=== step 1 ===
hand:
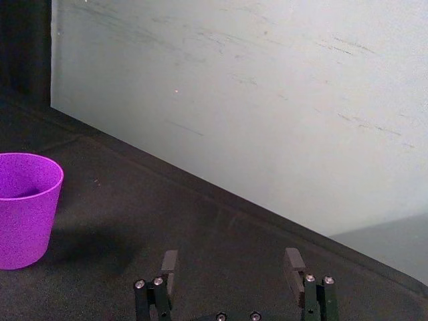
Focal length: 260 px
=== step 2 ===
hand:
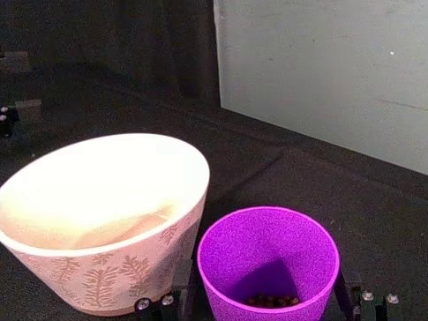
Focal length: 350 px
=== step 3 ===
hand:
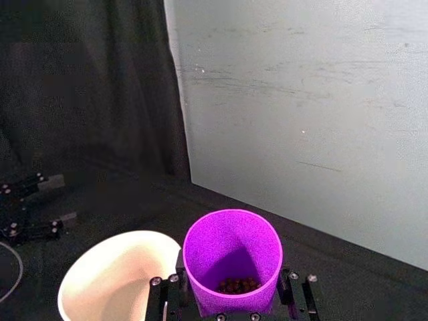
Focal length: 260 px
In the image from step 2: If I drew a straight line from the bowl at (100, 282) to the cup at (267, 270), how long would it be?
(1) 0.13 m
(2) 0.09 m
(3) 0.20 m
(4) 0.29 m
2
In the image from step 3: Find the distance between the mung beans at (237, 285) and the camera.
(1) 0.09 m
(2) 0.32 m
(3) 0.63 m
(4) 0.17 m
4
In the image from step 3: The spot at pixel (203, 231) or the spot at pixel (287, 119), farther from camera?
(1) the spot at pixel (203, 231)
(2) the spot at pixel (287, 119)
2
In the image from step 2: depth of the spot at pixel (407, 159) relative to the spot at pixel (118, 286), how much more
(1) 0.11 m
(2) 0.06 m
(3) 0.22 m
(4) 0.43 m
4
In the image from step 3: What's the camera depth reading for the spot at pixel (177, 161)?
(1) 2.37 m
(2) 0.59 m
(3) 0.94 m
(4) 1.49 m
3
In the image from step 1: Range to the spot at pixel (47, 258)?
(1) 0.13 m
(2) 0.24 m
2
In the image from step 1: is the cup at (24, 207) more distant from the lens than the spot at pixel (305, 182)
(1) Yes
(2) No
2
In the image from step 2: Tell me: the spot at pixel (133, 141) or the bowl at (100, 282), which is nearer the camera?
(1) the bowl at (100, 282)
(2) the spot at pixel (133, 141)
1
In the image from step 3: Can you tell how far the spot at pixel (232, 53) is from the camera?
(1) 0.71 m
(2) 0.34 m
1
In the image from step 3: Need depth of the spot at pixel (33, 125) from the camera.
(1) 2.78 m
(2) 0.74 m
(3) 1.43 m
2
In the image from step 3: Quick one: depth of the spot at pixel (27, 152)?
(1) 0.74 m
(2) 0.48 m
1
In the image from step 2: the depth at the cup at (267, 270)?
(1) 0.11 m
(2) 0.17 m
2
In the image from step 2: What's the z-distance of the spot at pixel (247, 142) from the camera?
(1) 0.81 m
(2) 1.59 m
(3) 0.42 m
3
